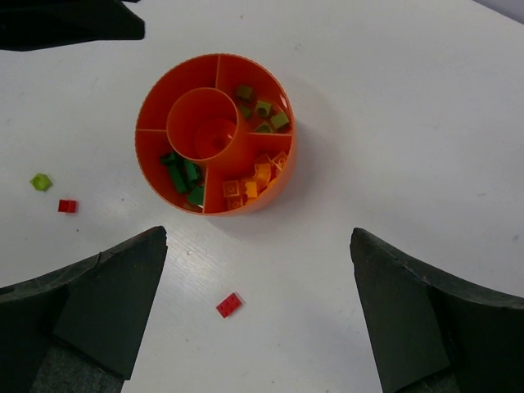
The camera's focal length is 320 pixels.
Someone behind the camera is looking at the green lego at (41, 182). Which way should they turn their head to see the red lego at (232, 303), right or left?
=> right
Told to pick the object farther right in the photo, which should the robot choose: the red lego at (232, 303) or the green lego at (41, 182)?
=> the red lego
